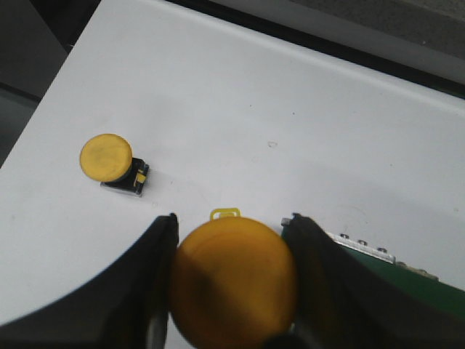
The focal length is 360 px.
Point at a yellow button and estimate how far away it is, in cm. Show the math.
Location: (105, 159)
Edges: (80, 157), (131, 157)
Apparent span = 131 - 80 = 51 px
Physical span ≈ 3.7 cm
Distance from the camera = focal length × physical span / apparent span = 360 × 3.7 / 51 = 26.1 cm
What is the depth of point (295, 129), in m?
0.35
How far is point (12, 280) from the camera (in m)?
0.31
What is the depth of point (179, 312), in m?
0.11
